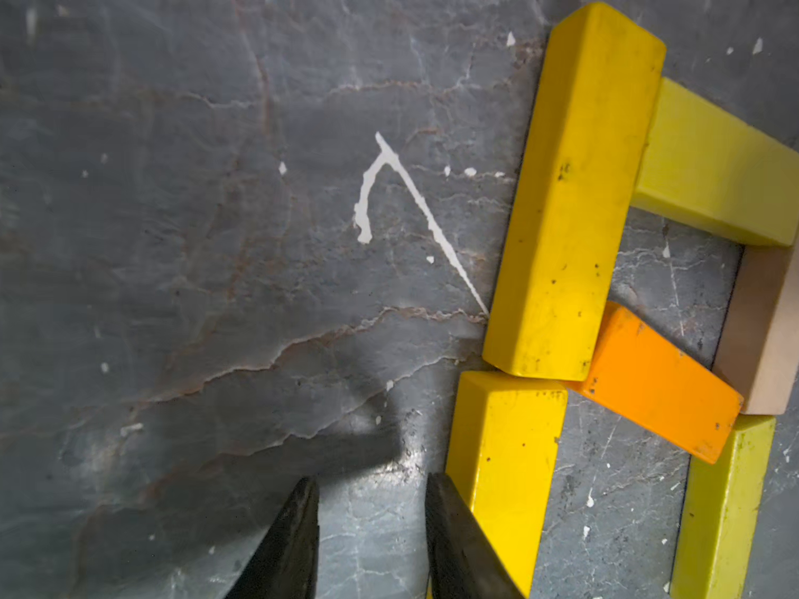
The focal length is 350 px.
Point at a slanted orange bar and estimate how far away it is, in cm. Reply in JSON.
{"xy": [663, 384], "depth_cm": 11.9}
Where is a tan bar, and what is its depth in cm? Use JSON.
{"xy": [784, 296], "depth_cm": 13.5}
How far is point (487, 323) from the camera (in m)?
0.108
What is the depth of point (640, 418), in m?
0.118
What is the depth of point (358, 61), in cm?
8.3
